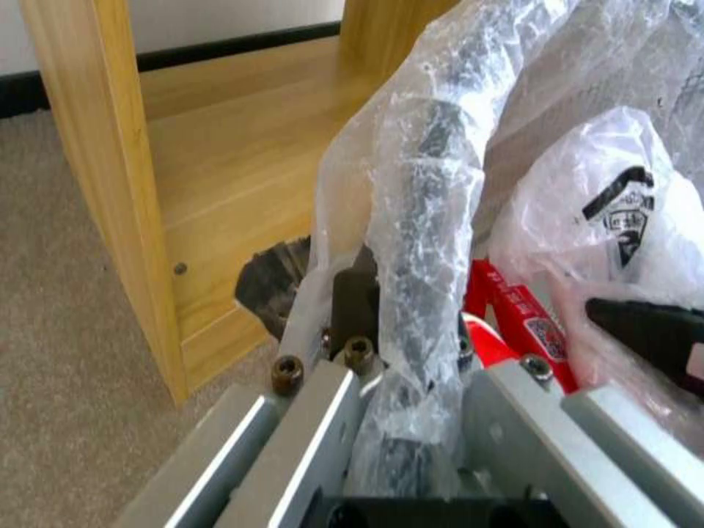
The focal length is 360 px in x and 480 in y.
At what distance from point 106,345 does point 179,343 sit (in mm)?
149

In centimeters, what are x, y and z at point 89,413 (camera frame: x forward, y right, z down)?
(39.9, -29.5, 12.5)

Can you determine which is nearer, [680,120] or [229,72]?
[680,120]

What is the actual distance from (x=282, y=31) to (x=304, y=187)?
445 millimetres

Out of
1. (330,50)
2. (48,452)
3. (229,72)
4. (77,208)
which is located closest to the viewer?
(48,452)

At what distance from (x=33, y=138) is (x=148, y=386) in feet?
1.435

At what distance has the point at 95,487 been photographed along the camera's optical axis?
36.4 cm

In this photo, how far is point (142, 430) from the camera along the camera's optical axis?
402 millimetres

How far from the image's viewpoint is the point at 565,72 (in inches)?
6.42

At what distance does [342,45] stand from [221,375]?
64.8cm

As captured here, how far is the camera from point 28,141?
0.595m

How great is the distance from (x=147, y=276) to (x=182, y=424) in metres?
0.171

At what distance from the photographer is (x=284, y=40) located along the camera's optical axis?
84.4cm

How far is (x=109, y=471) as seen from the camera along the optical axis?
375 millimetres

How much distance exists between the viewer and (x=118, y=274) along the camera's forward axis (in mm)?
494

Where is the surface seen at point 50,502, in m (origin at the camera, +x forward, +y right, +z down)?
(0.349, -0.296, 0.175)

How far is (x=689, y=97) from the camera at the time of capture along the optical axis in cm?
17.2

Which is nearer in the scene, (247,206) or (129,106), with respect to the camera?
(129,106)

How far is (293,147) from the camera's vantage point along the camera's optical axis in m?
0.585

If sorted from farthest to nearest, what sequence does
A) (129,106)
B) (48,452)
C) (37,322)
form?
(37,322)
(48,452)
(129,106)

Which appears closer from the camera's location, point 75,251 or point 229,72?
point 75,251

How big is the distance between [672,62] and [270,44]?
0.805 m

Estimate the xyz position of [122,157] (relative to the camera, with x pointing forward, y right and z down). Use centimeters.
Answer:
(24.0, -15.4, -5.6)
